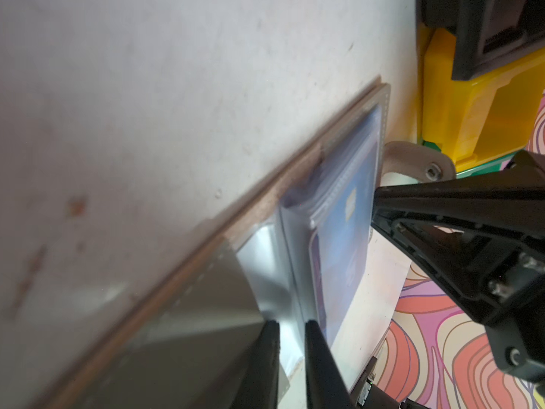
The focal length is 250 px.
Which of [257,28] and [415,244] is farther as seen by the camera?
[415,244]

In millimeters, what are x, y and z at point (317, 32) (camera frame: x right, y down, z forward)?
(11, -39, 59)

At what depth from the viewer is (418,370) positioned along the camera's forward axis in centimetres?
63.6

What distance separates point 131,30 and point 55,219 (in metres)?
0.026

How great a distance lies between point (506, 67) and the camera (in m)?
0.113

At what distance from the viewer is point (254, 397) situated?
0.207ft

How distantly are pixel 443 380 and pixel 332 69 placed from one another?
804mm

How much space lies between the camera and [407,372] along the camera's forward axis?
0.649m

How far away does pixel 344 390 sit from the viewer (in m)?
0.064

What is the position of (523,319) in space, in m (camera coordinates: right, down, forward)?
(0.117, 0.050, 0.109)

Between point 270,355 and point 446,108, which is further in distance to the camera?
point 446,108

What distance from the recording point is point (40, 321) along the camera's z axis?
0.040 metres

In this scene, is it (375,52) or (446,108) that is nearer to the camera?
(375,52)

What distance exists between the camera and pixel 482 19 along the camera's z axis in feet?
0.302

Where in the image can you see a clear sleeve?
[289,284]

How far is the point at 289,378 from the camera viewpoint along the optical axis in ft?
0.421

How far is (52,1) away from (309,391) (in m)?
0.097
